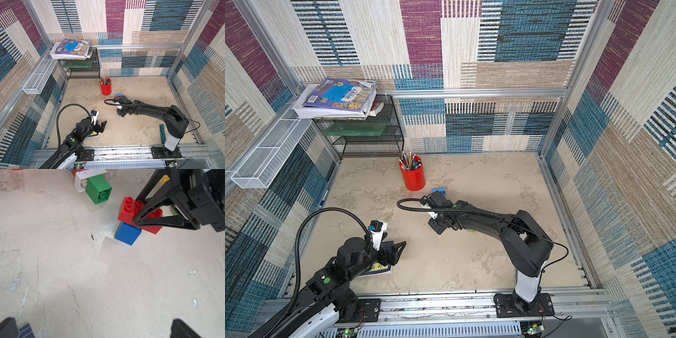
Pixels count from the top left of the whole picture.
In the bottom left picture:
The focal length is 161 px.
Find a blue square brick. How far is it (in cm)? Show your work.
Position in the image: (128, 233)
Edges: (117, 229), (137, 238)
Size in pixels = √((137 − 117)² + (238 − 229)²) = 22 px
True size ≈ 3.4 cm
Depth = focal length × true size ÷ size in pixels = 161 × 3.4 ÷ 22 = 24.9 cm
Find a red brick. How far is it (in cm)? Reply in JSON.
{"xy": [129, 209], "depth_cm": 23.9}
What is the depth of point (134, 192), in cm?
34.8
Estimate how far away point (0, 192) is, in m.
0.279
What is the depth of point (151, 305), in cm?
22.8
